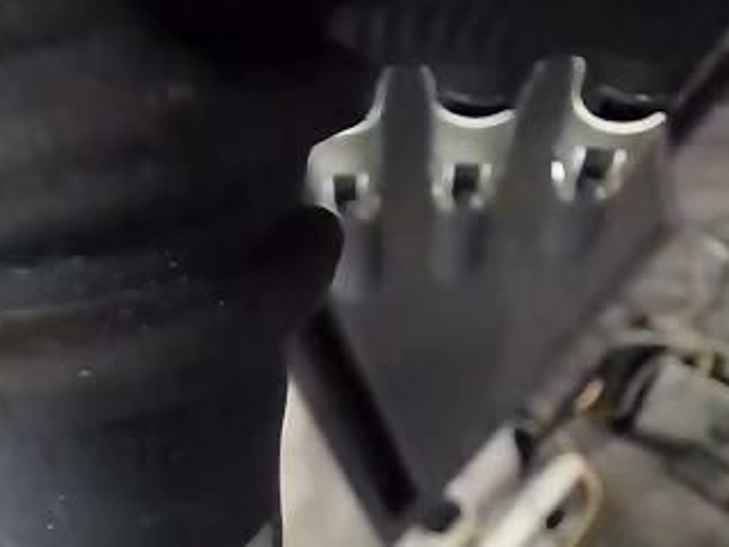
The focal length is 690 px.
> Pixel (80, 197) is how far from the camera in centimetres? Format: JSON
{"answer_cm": 9.4}
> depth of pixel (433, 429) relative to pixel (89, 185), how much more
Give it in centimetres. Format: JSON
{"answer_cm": 32.0}
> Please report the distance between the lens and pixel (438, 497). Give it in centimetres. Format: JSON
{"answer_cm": 42.1}
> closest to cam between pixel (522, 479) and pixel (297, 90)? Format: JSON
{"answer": "pixel (297, 90)"}
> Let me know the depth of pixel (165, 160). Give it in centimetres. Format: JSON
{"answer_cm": 9.7}
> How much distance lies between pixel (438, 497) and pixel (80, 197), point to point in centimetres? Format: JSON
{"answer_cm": 37.0}
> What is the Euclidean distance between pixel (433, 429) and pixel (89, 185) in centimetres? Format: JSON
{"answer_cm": 34.7}
